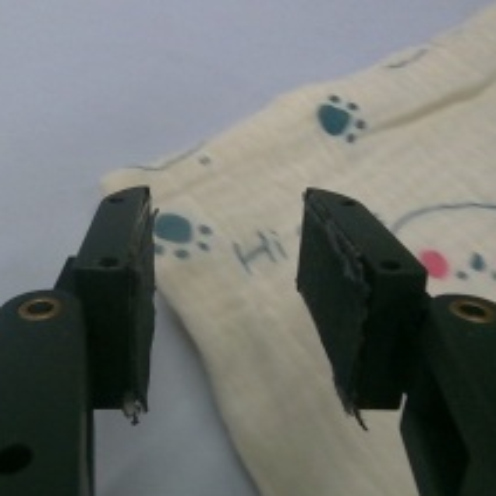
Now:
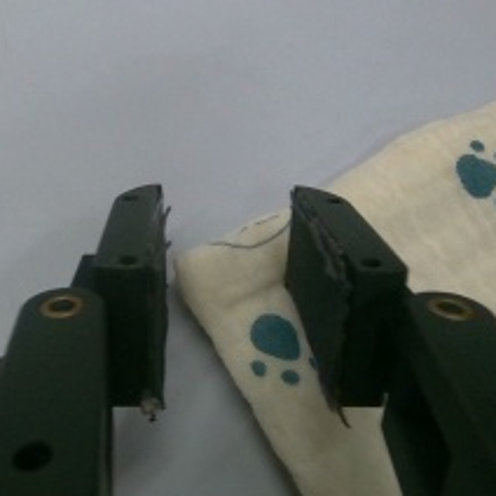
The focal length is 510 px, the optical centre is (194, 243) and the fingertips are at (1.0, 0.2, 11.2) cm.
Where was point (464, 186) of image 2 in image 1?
[322, 126]
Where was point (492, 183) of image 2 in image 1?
[344, 124]
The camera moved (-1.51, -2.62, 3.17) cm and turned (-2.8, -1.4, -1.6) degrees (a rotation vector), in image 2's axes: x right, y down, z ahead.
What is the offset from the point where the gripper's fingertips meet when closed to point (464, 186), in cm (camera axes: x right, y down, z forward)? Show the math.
In image 1: (322, 126)
Lens distortion: small
With the camera's turn undone = (322, 126) rotated by (2.8, 1.4, 1.6) degrees = (341, 102)
Parallax in x = 341 - 464 = -123 px
Pixels from centre = 341 - 194 = 147 px
Depth = (focal length * move right - pixels from centre * move ahead) / parallax = (510 * (-1.51) - 147 * 3.17) / (-123) = (-770.1 - 465.99) / (-123) = -1236.09 / (-123) = 10.0 cm
Right of the camera = (x - centre x) * depth / focal length = (464 - 194) * 10.0 / 510 = 5.3 cm
Down from the camera = (y - centre y) * depth / focal length = (186 - 243) * 10.0 / 510 = -1.1 cm
Offset = (right, down, depth) - fingertips = (5.3, -1.1, 10.0) - (1.0, 0.2, 11.2) = (4.3, -1.3, -1.2) cm
Is that point where the fingertips would close? maybe
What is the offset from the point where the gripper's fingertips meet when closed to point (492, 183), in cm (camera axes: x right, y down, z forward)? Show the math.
In image 1: (344, 124)
Lens distortion: small
With the camera's turn undone = (344, 124) rotated by (2.8, 1.4, 1.6) degrees = (363, 101)
Parallax in x = 363 - 492 = -129 px
Pixels from centre = 363 - 194 = 169 px
Depth = (focal length * move right - pixels from centre * move ahead) / parallax = (510 * (-1.51) - 169 * 3.17) / (-129) = (-770.1 - 535.73) / (-129) = -1305.83 / (-129) = 10.1 cm
Right of the camera = (x - centre x) * depth / focal length = (492 - 194) * 10.1 / 510 = 5.9 cm
Down from the camera = (y - centre y) * depth / focal length = (183 - 243) * 10.1 / 510 = -1.2 cm
Offset = (right, down, depth) - fingertips = (5.9, -1.2, 10.1) - (1.0, 0.2, 11.2) = (4.9, -1.4, -1.1) cm
Is that point where the fingertips would close? no
